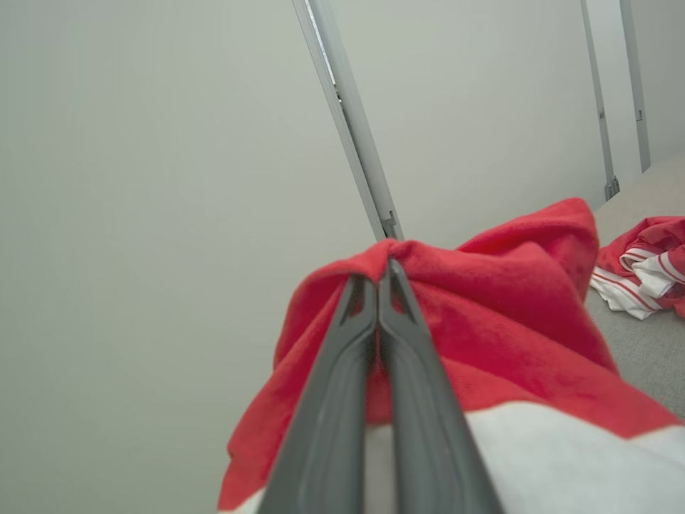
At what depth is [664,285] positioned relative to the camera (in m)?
0.35

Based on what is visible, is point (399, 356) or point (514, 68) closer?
point (399, 356)

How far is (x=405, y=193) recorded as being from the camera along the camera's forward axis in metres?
0.79

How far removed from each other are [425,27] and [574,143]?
74.1 centimetres

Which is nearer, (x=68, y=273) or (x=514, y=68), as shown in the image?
(x=68, y=273)

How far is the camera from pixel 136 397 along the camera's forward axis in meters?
0.57

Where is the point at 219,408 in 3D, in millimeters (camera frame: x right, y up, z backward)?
(-210, -262, -634)

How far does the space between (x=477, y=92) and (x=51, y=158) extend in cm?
88.2

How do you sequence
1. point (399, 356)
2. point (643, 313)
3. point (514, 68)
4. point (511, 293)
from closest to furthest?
point (399, 356)
point (511, 293)
point (643, 313)
point (514, 68)

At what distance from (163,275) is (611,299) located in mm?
646

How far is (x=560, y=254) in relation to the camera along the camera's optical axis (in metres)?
0.11

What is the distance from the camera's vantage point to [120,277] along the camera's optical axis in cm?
54.7

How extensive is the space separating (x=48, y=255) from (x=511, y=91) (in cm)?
108.7

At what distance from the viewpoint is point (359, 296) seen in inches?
3.68

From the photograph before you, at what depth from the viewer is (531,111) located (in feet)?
3.24

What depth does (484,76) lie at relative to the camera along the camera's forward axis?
2.862ft

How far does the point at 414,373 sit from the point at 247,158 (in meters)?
0.61

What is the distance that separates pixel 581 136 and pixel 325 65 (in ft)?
3.35

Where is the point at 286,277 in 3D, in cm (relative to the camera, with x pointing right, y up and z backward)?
(-10.2, -3.8, -67.3)

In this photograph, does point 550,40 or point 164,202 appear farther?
point 550,40

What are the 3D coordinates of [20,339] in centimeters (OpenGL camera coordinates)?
(-42.5, -10.9, -49.7)

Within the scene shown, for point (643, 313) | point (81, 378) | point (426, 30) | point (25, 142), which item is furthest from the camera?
point (426, 30)

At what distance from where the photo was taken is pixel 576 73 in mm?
1095
